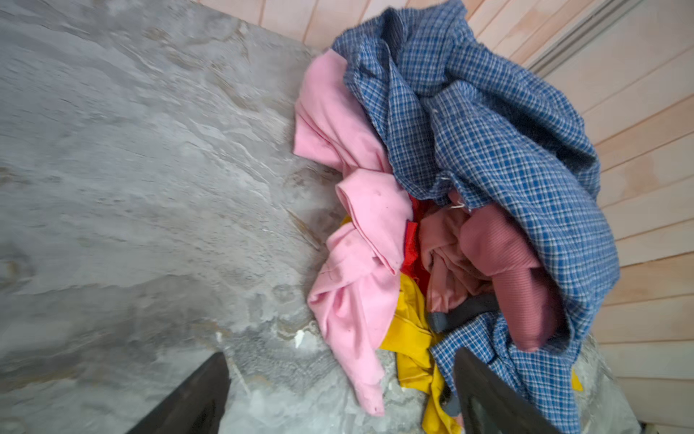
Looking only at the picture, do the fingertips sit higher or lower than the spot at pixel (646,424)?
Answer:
higher
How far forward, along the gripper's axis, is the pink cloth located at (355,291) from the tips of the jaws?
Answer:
~4.1 inches
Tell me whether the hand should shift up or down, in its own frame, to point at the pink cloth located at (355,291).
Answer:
down
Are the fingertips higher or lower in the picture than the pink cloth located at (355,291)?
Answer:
lower
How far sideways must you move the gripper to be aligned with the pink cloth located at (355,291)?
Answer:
right 0.6 inches
